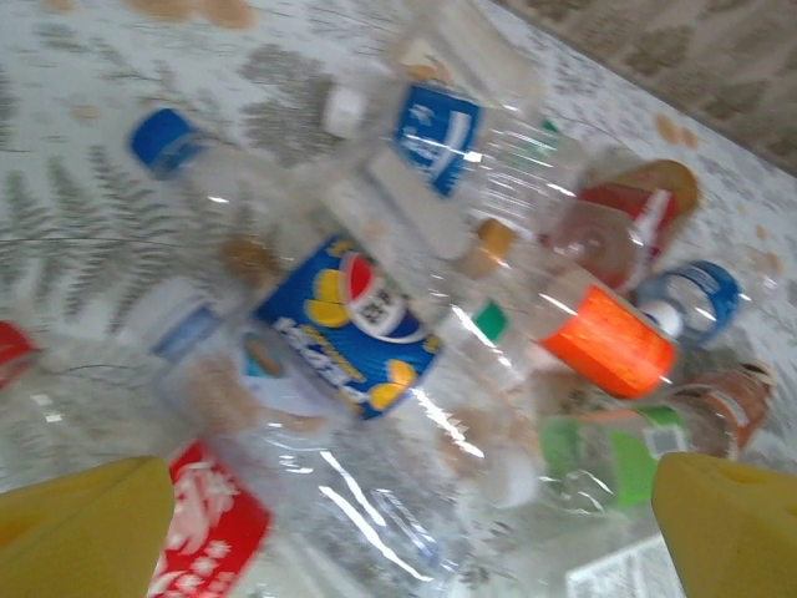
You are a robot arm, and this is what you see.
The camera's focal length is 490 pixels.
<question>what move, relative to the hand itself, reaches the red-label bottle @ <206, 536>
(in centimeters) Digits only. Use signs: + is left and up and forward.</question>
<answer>+7.0, -7.4, +4.4</answer>
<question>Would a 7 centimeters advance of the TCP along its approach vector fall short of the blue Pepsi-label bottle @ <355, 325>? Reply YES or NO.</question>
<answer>YES</answer>
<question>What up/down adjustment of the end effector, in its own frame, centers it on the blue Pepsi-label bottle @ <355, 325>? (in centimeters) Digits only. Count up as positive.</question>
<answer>-3.4</answer>
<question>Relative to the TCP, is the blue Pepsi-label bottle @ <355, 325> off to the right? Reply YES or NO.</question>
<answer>NO</answer>
